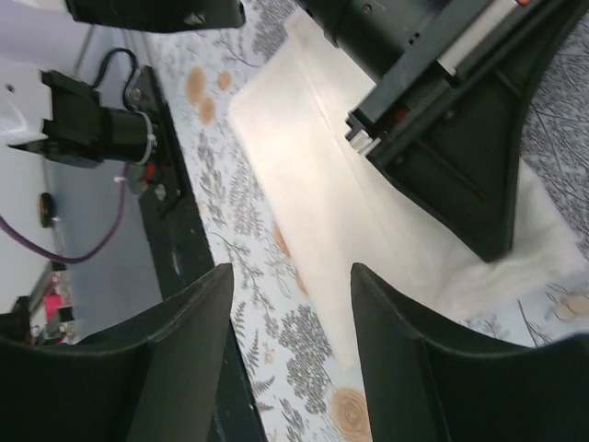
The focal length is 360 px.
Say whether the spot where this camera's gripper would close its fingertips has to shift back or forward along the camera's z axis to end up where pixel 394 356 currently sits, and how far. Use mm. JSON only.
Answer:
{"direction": "back", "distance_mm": 63}

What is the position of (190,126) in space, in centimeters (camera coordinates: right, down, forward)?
(-11.6, -11.0, 40.4)

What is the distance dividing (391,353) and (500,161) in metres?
0.111

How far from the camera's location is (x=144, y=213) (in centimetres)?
49.1

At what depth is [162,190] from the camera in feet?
1.437

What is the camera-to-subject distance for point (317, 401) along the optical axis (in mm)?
284

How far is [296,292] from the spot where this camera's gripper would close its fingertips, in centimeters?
15.3

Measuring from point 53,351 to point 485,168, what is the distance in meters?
0.167

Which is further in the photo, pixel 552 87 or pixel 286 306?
pixel 286 306

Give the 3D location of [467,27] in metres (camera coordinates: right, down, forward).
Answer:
(0.061, -0.070, 0.126)

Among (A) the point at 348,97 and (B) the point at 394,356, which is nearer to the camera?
(B) the point at 394,356

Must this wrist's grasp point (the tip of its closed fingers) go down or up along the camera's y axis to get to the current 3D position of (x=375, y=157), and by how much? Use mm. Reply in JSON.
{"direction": "up", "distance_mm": 50}

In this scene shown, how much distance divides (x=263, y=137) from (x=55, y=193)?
2.288ft

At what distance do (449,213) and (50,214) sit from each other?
2.866 feet

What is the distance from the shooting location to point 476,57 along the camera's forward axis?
0.426ft

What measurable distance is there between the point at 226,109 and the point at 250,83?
0.134ft

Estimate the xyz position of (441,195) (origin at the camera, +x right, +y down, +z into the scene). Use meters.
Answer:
(0.070, -0.014, 0.173)

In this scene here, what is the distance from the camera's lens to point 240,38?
34.3 cm

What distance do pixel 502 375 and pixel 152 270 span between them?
0.482 metres

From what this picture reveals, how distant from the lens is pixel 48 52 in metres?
0.642

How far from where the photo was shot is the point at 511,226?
17.1 cm

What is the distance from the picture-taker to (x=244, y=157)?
341 millimetres

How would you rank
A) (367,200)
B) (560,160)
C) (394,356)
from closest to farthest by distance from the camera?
(394,356) < (560,160) < (367,200)

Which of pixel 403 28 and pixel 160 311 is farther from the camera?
pixel 403 28

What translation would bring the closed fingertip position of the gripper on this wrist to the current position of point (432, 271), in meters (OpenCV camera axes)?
(0.085, 0.009, 0.071)

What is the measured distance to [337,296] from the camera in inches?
10.61

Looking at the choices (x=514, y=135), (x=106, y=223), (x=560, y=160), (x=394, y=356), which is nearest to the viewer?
(x=394, y=356)
